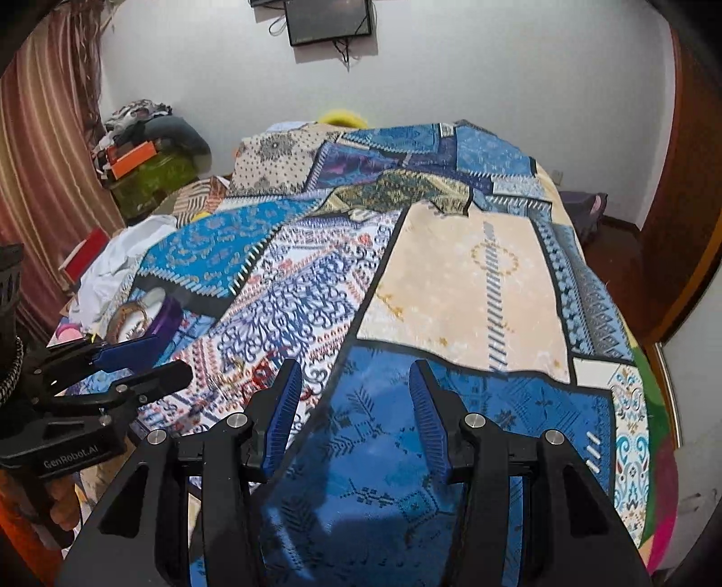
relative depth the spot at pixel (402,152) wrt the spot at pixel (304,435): 20 inches
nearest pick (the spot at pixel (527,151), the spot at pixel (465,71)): The spot at pixel (465,71)
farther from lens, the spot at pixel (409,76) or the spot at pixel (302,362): The spot at pixel (409,76)
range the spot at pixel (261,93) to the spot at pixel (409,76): 31 inches
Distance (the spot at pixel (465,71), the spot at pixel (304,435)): 59 inches
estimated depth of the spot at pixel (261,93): 46 inches
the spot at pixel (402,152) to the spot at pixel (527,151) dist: 42 inches
